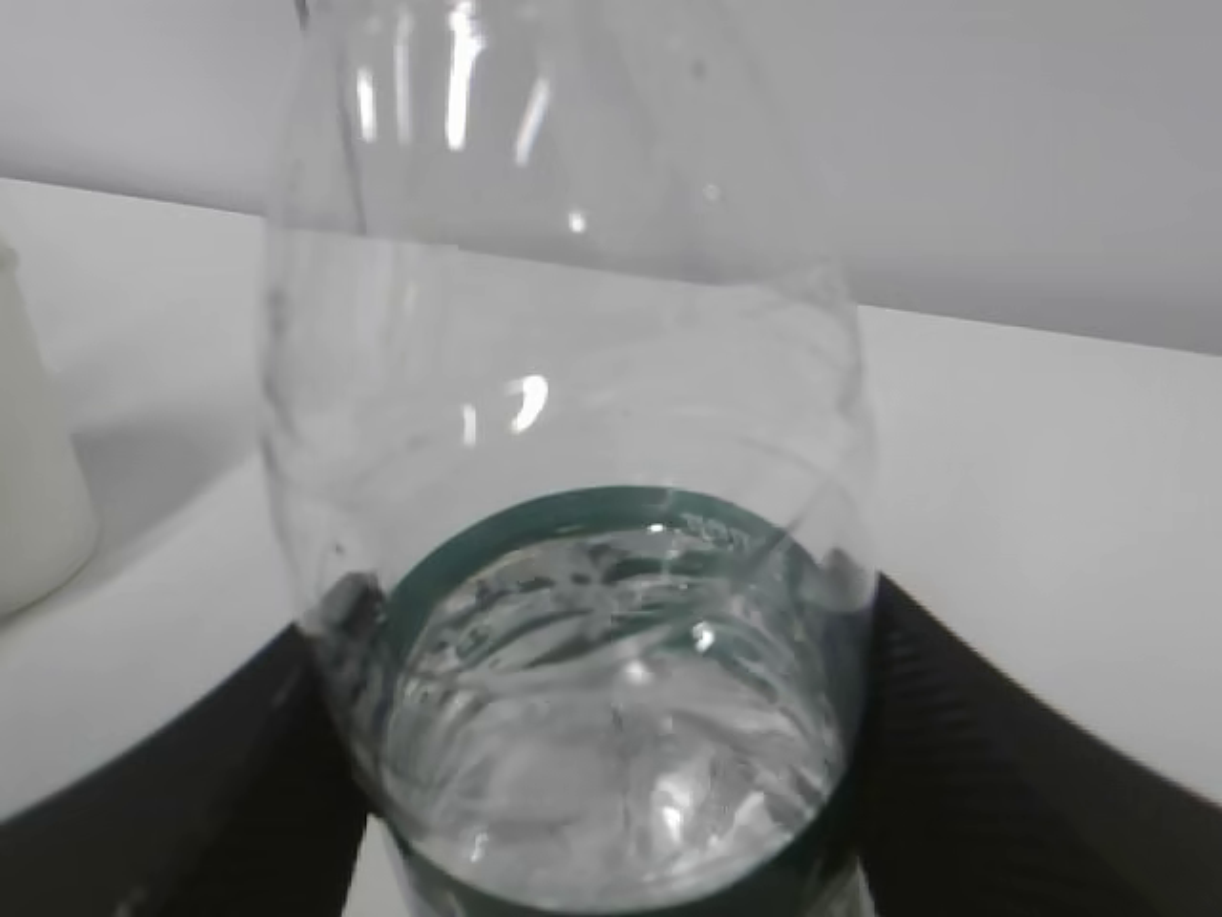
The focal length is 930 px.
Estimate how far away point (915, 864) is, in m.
0.092
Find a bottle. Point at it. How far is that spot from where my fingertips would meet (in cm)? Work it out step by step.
Where the fingertips would meet: at (606, 621), depth ≈ 12.1 cm
Bottle: at (566, 430), depth ≈ 30.9 cm
Forward = object depth - fingertip depth = 30.9 - 12.1 = 18.8 cm
Right of the fingertips ≈ -1.5 cm
Down from the fingertips ≈ -2.3 cm
Total distance = sqrt(forward^2 + right^2 + down^2) = sqrt(18.8^2 + (-1.5)^2 + (-2.3)^2) = 19.0 cm
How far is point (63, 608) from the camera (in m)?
0.255
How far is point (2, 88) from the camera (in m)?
0.601
